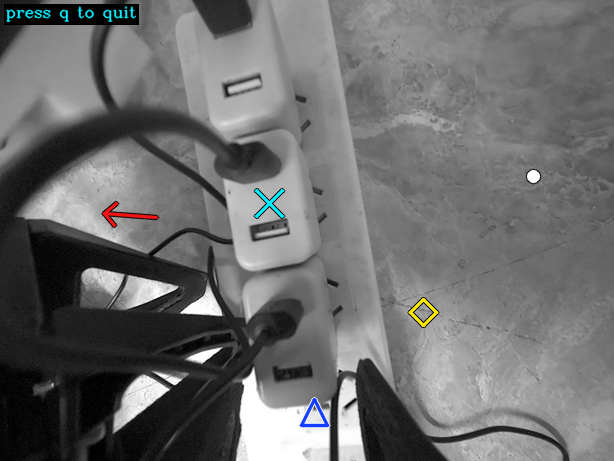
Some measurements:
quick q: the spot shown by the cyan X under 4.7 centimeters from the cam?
No
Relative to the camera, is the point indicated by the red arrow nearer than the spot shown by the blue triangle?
No
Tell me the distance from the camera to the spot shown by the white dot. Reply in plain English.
14.9 centimeters from the camera.
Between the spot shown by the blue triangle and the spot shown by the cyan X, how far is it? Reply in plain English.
I'd say 10.5 centimeters.
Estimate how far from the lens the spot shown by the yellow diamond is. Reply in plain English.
Approximately 15.4 centimeters.
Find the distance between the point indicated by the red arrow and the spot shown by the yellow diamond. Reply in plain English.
That's roughly 20.5 centimeters.
